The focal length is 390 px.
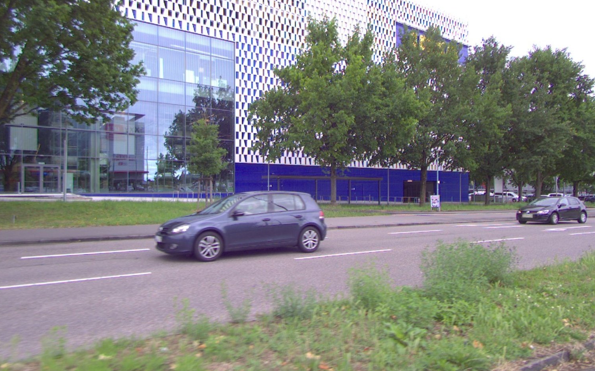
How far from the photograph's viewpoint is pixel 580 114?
1897 inches

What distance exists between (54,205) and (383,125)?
21284 mm

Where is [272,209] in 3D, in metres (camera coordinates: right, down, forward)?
(-0.60, 0.56, 9.35)

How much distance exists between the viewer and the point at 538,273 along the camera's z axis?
247 inches

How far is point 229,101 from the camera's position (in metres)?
49.1

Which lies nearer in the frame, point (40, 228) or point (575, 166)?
point (40, 228)

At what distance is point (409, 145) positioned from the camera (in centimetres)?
3507

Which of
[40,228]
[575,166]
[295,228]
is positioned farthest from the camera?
[575,166]

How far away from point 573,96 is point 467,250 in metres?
57.0

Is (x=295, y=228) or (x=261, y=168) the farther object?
(x=261, y=168)

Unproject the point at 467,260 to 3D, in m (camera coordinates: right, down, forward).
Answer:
(2.04, 0.87, 4.87)

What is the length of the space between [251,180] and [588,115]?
41224 mm

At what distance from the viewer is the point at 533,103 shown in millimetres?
41709

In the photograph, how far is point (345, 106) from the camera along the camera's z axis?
29.9m

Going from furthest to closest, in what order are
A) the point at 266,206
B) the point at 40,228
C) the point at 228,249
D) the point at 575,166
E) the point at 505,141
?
the point at 575,166 > the point at 505,141 > the point at 40,228 > the point at 266,206 > the point at 228,249

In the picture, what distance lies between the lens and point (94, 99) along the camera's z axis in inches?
669

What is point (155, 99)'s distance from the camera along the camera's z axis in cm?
3527

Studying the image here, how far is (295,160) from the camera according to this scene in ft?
147

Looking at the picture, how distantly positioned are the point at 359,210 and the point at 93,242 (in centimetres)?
1659

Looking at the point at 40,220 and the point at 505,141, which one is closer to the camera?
the point at 40,220

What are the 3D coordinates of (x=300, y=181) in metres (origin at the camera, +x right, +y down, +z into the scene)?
(0.24, -0.42, 45.17)

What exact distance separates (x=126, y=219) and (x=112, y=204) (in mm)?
4450

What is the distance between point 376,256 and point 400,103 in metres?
21.4
